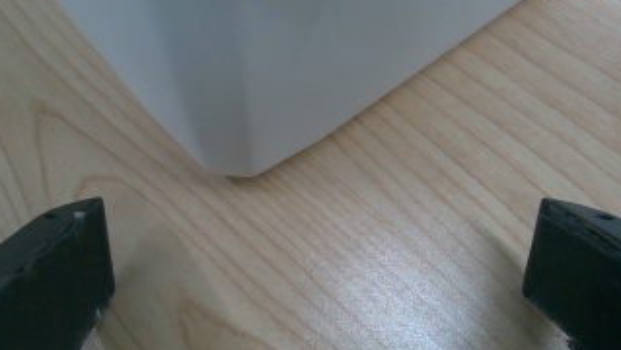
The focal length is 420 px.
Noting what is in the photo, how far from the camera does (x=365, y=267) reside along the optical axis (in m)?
0.100

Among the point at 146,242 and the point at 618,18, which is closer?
the point at 146,242

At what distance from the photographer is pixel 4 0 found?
136 millimetres

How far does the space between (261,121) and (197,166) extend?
0.041 metres

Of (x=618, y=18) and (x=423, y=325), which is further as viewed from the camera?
(x=618, y=18)

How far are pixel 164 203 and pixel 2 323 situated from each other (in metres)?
0.055

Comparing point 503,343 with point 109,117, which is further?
point 109,117

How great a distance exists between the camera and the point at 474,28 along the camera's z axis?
11.8cm

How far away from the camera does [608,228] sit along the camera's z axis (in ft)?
0.234

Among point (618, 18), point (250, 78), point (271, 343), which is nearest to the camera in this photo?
point (250, 78)

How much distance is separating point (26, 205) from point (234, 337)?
6.4cm

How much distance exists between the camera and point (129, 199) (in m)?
0.105

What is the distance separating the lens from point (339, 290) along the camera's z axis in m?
0.097

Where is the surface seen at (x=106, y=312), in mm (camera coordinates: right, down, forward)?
(-46, 31, 91)

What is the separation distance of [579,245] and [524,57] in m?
0.080

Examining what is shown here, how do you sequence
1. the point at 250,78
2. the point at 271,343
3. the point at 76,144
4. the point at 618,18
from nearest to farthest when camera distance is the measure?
1. the point at 250,78
2. the point at 271,343
3. the point at 76,144
4. the point at 618,18

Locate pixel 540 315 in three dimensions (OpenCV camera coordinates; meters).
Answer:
(0.051, 0.032, 0.098)

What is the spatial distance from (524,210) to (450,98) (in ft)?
0.122

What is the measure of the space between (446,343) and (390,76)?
0.061 metres

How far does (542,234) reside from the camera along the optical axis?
81mm

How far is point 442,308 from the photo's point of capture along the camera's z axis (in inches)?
3.82

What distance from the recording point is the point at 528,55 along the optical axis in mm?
135

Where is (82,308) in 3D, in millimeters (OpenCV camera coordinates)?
(-40, 23, 70)
